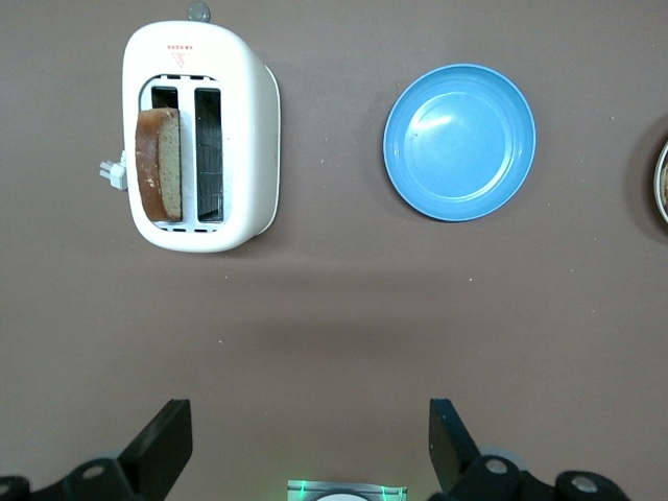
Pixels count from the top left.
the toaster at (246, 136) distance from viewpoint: 39.3 cm.
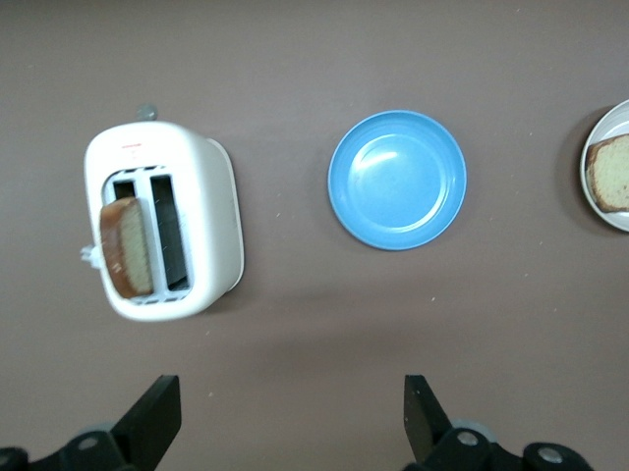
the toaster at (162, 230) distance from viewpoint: 43.3 cm.
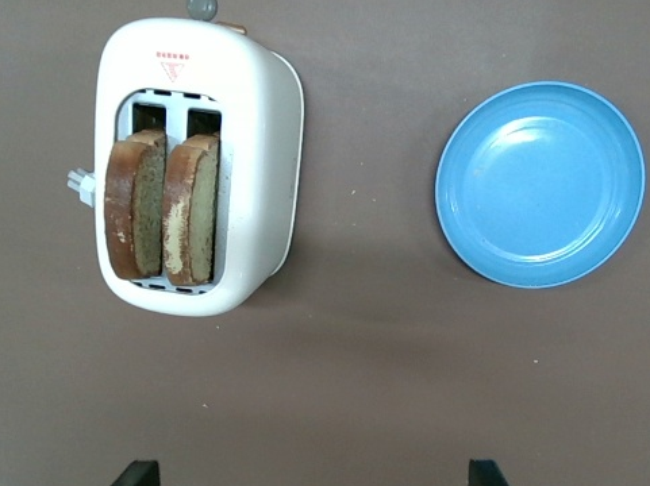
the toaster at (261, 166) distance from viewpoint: 39.9 cm.
